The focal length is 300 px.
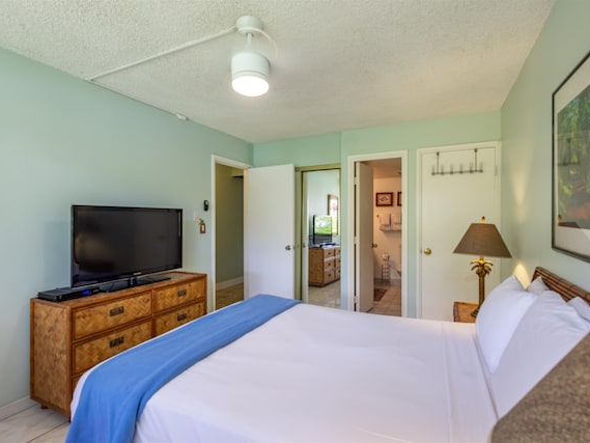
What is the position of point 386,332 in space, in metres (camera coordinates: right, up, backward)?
(0.56, -0.67, -1.80)

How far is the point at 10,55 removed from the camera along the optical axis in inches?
81.5

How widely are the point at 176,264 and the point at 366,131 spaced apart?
8.70ft

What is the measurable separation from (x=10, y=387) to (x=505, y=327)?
305 centimetres

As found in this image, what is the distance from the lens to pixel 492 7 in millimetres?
1614

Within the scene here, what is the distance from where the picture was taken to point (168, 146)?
319 cm

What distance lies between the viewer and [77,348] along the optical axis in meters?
1.98

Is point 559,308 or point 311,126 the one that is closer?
point 559,308

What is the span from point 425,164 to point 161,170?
2.87m

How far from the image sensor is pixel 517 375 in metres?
1.00

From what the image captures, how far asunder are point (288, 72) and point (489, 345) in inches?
86.1

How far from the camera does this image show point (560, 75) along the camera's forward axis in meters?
1.48

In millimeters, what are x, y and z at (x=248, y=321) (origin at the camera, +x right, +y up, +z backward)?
(-303, -651, -1965)

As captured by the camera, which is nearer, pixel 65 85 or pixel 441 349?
pixel 441 349

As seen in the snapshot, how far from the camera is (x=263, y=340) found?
1723 millimetres

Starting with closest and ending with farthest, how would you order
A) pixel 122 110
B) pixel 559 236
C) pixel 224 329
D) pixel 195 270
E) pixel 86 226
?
pixel 559 236, pixel 224 329, pixel 86 226, pixel 122 110, pixel 195 270

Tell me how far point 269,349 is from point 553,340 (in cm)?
122

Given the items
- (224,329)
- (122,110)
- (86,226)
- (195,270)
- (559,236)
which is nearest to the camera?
(559,236)

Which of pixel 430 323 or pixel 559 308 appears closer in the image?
pixel 559 308

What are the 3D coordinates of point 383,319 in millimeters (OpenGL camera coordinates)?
(608, -671, -2045)

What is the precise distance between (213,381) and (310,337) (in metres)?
0.64

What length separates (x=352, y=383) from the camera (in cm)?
127

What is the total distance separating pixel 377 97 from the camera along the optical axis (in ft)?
9.06
